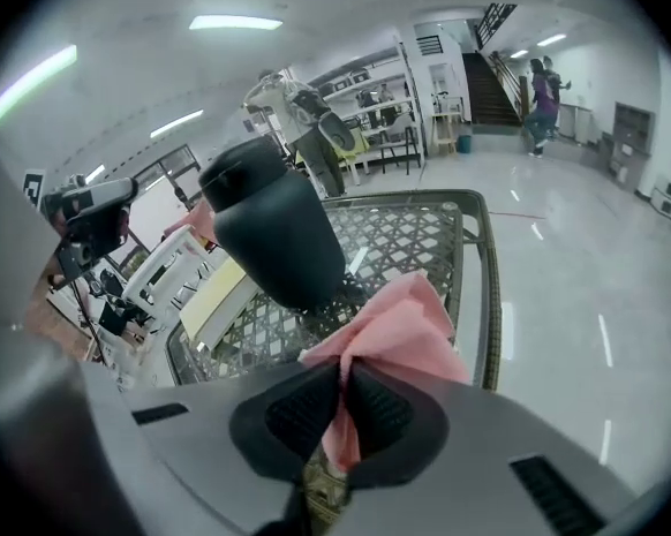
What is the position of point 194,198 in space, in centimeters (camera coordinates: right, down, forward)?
(-413.6, -203.5, 419.0)

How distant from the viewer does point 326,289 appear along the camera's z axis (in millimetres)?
240

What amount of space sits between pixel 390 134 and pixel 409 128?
15.68 inches

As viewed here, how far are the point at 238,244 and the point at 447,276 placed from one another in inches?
10.36

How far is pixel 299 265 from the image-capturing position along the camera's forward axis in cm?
20.2

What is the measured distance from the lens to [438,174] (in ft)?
6.108

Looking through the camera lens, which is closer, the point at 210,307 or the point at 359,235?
the point at 210,307

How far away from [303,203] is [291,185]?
0.023 m

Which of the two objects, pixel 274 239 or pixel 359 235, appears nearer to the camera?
pixel 274 239

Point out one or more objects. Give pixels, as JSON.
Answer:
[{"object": "pink cloth", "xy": [389, 332]}]

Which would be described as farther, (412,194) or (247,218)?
(412,194)

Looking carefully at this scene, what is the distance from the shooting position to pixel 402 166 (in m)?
2.439

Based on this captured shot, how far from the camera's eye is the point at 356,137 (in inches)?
87.40

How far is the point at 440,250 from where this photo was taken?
0.829 ft

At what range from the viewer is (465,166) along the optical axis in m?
1.822

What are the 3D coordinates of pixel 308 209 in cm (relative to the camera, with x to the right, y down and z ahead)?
(-2.9, -6.3, 18.3)

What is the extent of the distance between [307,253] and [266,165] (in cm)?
10.2

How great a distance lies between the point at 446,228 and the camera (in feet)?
0.924
